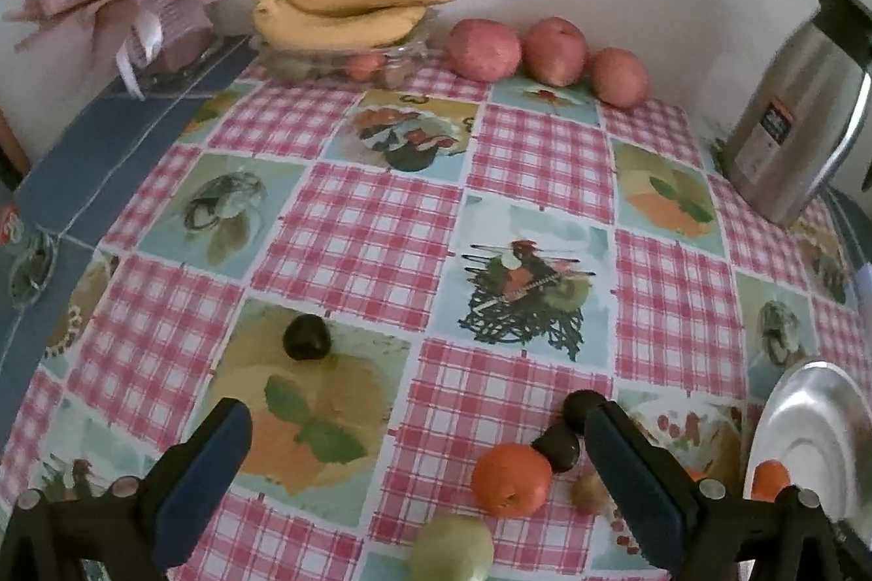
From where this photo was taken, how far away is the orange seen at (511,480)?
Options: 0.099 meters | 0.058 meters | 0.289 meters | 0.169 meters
0.169 meters
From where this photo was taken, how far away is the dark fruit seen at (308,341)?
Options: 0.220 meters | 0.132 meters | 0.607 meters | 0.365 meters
0.220 meters
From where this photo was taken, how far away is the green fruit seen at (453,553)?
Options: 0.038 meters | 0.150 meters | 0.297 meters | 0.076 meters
0.150 meters
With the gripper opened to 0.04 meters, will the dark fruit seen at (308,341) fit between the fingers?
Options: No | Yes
Yes
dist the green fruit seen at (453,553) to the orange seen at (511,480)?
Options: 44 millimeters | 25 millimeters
44 millimeters
